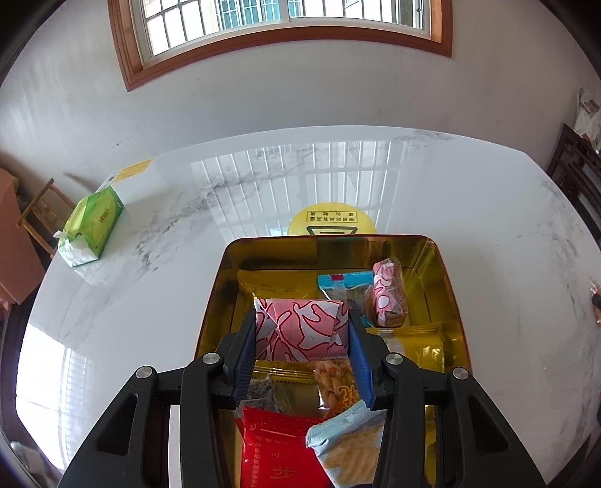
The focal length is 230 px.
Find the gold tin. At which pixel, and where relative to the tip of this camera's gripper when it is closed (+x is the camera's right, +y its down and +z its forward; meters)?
(447, 285), offset (0.109, -0.011, 0.016)

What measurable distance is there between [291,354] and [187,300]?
164 millimetres

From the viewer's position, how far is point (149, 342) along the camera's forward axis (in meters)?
0.19

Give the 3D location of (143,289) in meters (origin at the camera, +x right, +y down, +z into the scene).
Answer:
(-0.187, 0.042, 0.227)

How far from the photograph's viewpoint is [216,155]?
412 mm

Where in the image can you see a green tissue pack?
(92, 225)

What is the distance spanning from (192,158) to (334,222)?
0.35 m

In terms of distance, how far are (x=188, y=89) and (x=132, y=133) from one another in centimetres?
39.1

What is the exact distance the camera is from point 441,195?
0.29m

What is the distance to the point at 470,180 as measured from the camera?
0.31 m

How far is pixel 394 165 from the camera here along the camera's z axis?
33.6 cm

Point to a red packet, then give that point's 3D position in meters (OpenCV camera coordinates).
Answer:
(278,451), at (-0.013, 0.111, 0.095)

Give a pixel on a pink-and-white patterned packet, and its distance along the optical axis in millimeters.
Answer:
(301, 330), 99 millimeters

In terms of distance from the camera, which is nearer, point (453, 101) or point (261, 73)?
point (261, 73)

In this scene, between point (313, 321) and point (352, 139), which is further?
point (352, 139)

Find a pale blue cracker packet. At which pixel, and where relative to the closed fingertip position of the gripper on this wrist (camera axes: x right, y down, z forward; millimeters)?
[346,443], offset (23, 59, -46)

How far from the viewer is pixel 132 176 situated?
42.8cm

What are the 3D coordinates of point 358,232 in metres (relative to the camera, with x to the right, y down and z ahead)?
(0.064, -0.024, 0.251)

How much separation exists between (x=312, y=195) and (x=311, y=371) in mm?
218

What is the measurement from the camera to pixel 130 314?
20.6 cm

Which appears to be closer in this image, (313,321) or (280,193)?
(313,321)

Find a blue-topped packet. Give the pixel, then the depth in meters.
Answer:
(338, 283), 0.180 meters

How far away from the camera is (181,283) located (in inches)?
9.02
